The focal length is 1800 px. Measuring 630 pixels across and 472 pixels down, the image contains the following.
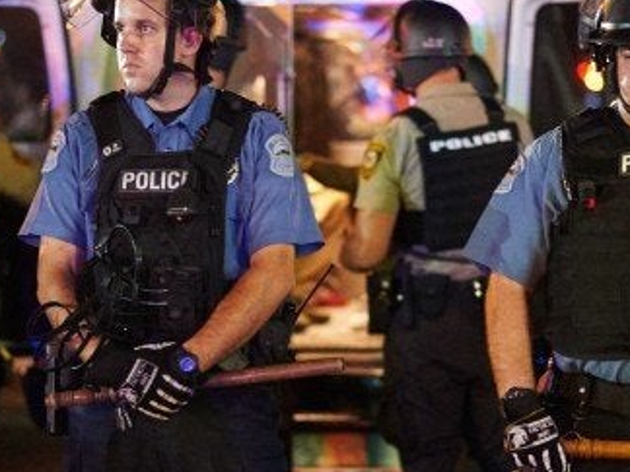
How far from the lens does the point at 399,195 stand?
20.5ft

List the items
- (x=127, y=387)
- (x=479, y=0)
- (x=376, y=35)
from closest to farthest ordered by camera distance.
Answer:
(x=127, y=387) → (x=479, y=0) → (x=376, y=35)

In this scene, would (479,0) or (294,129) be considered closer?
(479,0)

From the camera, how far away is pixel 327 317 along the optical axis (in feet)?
31.3

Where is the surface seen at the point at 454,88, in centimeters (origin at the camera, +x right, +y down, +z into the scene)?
(48, -51, 624)

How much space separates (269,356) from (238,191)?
409 mm

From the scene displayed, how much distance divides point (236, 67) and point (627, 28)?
514 centimetres

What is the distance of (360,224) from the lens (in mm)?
6241

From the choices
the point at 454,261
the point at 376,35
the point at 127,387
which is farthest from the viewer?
the point at 376,35

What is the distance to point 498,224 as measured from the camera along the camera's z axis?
14.0 ft

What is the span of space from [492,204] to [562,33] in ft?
11.2

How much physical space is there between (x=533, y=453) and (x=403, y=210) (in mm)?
2316

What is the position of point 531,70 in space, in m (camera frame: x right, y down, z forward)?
(0.91, -0.69, 7.54)

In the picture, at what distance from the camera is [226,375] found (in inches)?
163

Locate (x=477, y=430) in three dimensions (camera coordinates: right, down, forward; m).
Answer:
(0.55, 0.65, 6.07)

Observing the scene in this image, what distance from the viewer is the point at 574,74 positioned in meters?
7.67

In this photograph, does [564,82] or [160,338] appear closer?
[160,338]

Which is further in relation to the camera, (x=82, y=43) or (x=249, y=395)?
(x=82, y=43)

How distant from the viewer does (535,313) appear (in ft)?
19.2

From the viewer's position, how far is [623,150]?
4109 millimetres

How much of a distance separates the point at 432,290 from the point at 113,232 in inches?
81.7

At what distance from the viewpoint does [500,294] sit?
423 cm

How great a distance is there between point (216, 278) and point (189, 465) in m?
0.44
